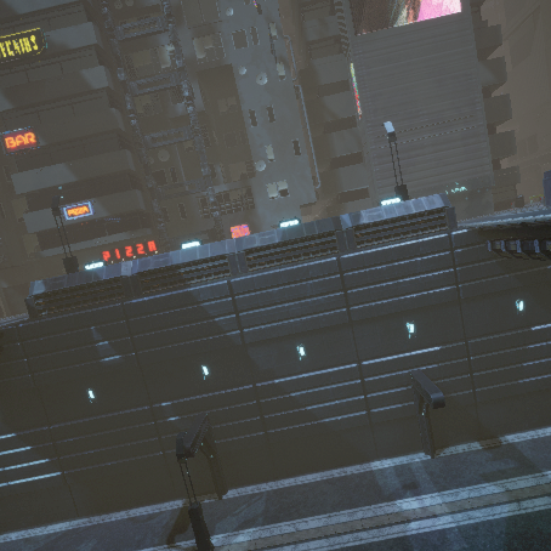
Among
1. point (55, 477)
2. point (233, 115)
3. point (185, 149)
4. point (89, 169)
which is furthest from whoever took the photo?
point (233, 115)

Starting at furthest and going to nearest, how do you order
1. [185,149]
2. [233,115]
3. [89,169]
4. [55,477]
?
1. [233,115]
2. [185,149]
3. [89,169]
4. [55,477]

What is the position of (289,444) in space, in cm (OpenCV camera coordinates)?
(83, 981, 2182)

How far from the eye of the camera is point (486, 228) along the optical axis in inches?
770

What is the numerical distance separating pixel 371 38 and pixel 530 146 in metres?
38.3

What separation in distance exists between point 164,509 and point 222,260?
14.5m

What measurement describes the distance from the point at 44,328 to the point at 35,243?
1592cm

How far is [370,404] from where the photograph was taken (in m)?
21.1

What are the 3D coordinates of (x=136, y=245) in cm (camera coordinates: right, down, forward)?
(-1167, -238, 3381)

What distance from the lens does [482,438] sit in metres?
21.2

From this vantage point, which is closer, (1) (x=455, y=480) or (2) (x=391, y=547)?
(2) (x=391, y=547)

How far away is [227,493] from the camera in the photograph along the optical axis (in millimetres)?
21830

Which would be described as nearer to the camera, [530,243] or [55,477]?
[530,243]

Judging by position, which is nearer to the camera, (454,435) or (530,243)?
(530,243)

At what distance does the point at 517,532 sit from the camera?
1448 cm

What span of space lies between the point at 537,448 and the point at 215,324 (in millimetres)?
18293

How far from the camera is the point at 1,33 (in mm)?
30743

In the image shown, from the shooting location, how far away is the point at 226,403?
21615 millimetres

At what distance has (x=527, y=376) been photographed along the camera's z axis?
67.3 feet

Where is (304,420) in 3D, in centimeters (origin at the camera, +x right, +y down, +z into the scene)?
(164, 825, 2143)

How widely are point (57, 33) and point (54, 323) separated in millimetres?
22022

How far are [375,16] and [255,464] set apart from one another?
168 ft

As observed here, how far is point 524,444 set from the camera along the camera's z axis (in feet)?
64.7
